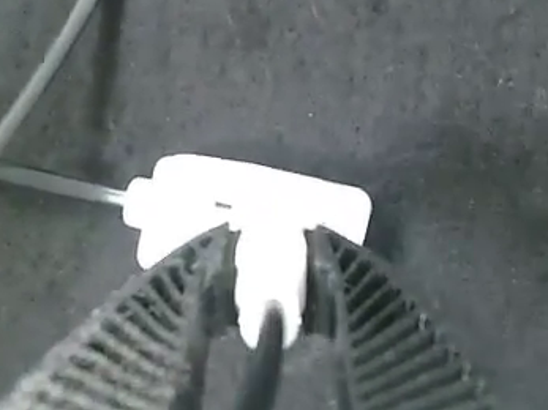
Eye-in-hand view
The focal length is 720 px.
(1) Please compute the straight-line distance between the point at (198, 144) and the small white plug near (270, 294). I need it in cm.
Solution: 6.7cm.
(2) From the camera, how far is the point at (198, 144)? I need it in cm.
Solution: 17.8cm.
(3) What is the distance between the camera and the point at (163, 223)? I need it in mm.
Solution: 172mm.
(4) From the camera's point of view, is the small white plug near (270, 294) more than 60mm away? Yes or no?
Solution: Yes.
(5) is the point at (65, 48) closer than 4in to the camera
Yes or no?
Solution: No.
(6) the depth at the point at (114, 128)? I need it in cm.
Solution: 18.3cm.
